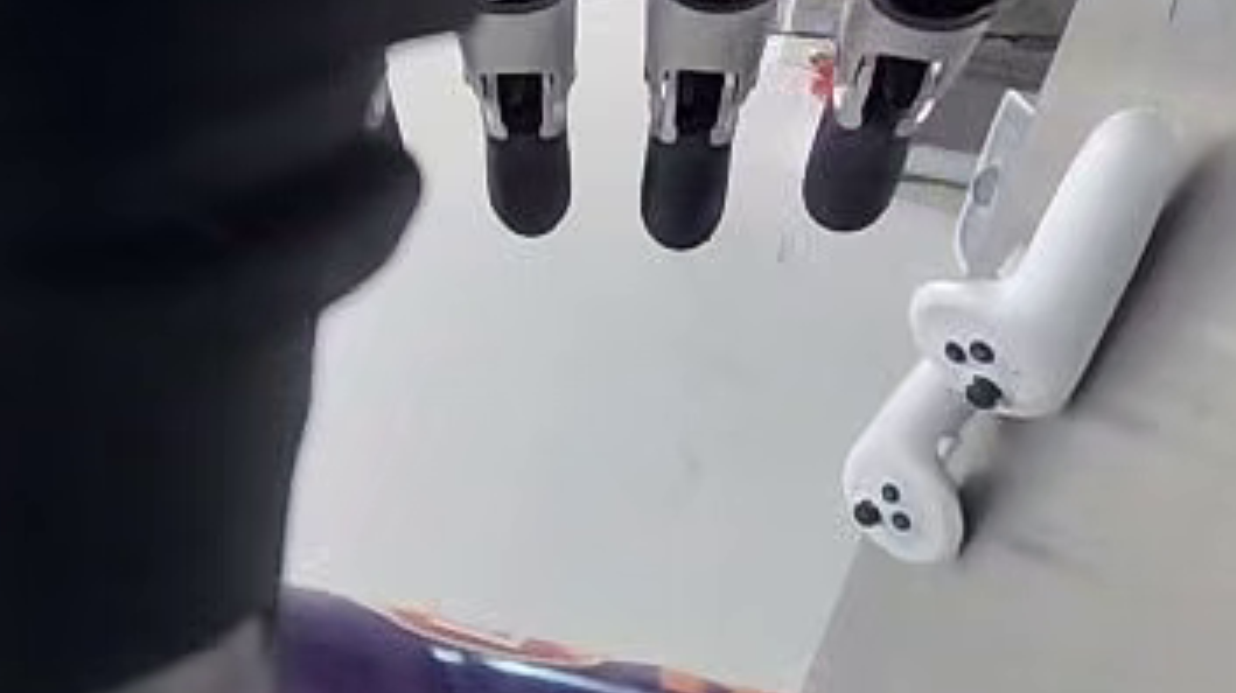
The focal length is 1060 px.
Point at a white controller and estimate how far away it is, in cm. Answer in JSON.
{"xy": [1010, 341], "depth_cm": 45.6}
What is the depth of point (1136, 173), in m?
0.420
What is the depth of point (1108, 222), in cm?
42.6
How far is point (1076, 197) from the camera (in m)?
0.436
